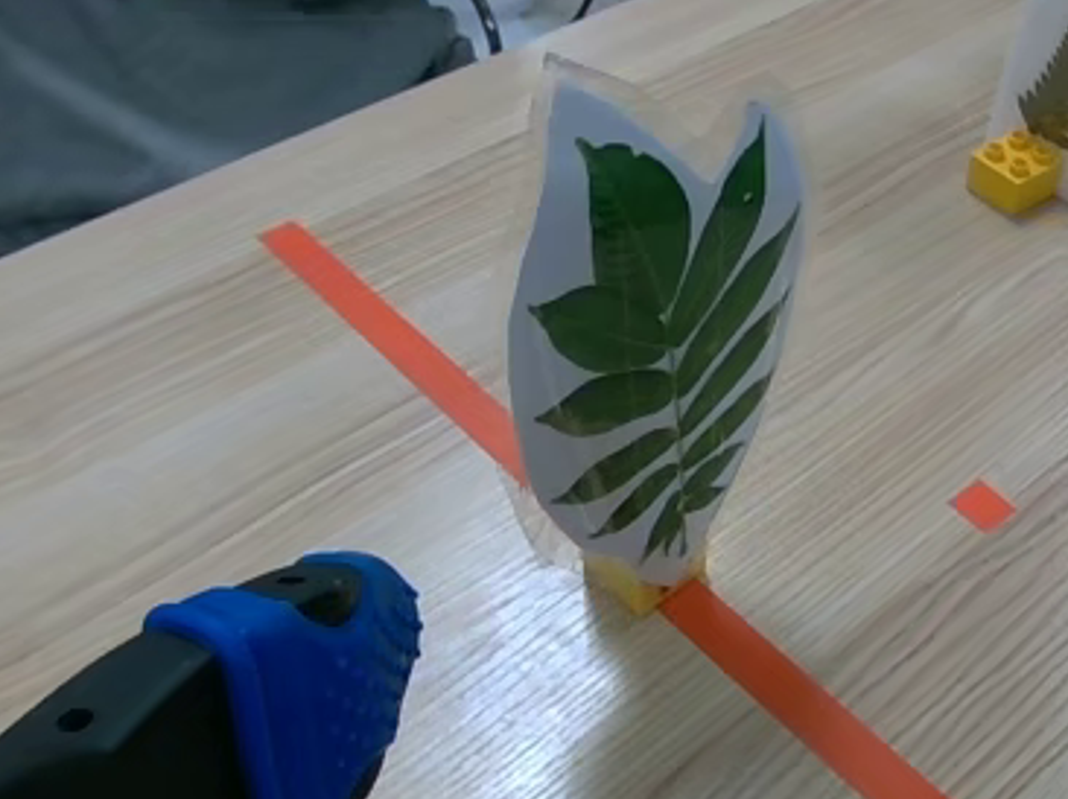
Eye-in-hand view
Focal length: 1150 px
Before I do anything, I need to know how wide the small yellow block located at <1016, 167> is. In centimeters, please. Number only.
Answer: 4.4
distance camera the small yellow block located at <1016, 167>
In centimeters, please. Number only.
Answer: 54.7
